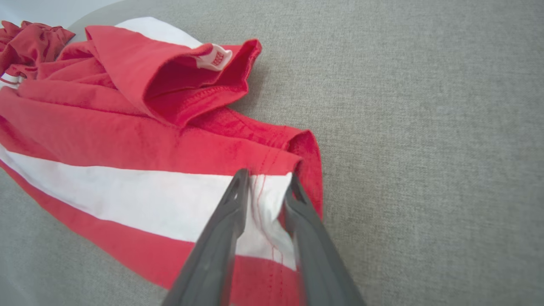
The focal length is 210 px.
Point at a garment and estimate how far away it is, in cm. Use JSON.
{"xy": [127, 143], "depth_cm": 12.9}
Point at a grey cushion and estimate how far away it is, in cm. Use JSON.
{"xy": [406, 77], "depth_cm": 12.8}
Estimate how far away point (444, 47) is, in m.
0.130
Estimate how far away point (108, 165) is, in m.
0.141
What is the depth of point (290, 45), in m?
0.165
